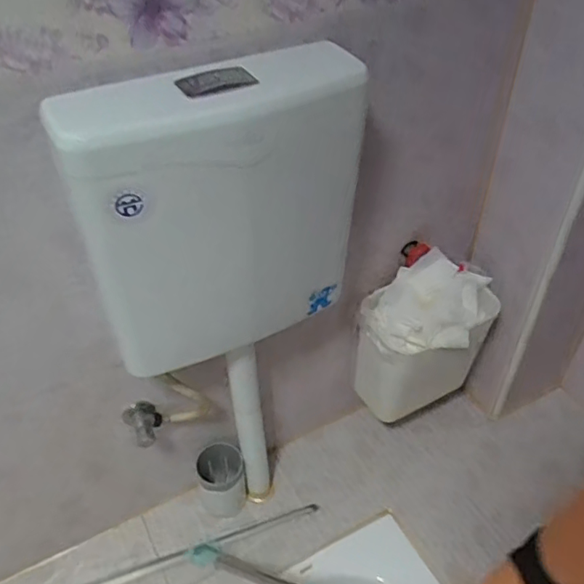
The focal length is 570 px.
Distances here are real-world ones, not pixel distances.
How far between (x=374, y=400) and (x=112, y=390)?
0.546 m

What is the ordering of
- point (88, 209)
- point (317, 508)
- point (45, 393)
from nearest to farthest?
point (88, 209)
point (45, 393)
point (317, 508)

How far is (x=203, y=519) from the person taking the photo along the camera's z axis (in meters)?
1.176

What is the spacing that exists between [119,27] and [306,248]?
37.6 centimetres

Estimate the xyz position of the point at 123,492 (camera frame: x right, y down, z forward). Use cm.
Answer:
(-32.7, 38.9, 110.7)

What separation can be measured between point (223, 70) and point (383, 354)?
1.931ft

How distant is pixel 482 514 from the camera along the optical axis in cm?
125.1

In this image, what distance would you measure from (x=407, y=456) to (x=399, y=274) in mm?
449

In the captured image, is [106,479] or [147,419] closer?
[147,419]

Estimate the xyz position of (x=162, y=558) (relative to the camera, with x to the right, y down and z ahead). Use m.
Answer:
(-0.250, 0.516, 1.103)

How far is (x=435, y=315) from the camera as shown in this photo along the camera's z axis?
1.065 metres

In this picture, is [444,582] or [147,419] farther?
[444,582]

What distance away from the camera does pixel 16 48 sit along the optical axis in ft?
1.901

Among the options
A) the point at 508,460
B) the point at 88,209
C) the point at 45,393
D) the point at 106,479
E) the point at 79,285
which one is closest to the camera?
the point at 88,209

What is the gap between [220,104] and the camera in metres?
0.635

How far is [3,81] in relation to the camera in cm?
58.4

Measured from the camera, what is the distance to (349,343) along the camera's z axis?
1.227 m

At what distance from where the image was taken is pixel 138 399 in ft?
3.230

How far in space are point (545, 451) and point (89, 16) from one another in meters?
1.272

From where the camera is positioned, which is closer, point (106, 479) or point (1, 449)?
point (1, 449)

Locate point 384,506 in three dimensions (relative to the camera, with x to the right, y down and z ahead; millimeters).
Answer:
(195, 452, 1201)

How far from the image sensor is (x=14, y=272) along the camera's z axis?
0.713 meters

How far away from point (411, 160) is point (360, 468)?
2.179 ft
